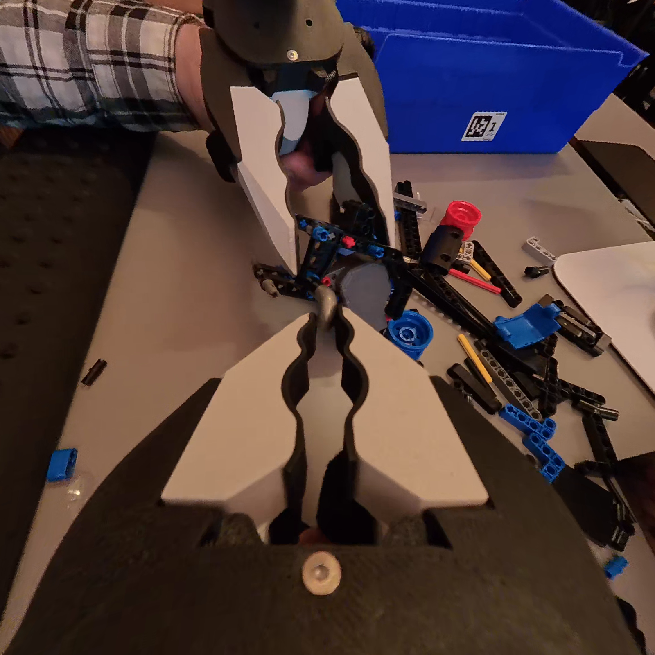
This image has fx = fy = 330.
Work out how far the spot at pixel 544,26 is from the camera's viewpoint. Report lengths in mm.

443 mm

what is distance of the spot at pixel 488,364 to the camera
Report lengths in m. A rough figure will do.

0.22 m

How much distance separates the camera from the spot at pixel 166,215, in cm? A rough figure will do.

28 cm

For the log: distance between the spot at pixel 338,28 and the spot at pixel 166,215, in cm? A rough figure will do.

18 cm

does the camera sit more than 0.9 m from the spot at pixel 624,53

no

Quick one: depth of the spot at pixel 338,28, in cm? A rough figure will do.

20 cm

